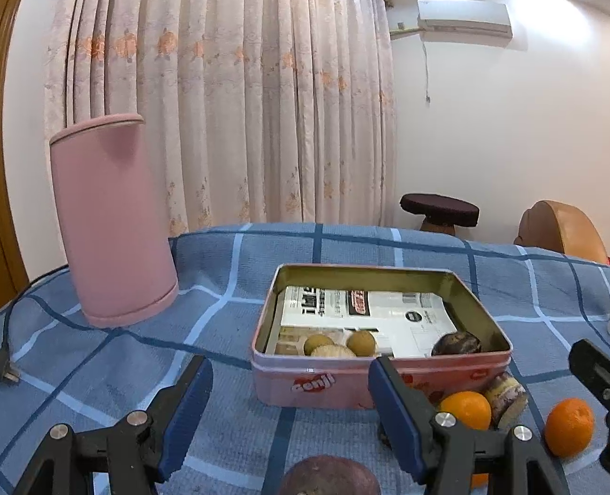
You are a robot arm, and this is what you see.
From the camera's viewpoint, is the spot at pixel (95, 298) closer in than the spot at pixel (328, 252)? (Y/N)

Y

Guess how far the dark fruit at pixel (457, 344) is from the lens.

207 millimetres

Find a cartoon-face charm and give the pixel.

There isn't a cartoon-face charm in this view.

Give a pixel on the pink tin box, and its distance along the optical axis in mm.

(314, 387), 175 millimetres

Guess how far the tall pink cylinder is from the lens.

244 millimetres

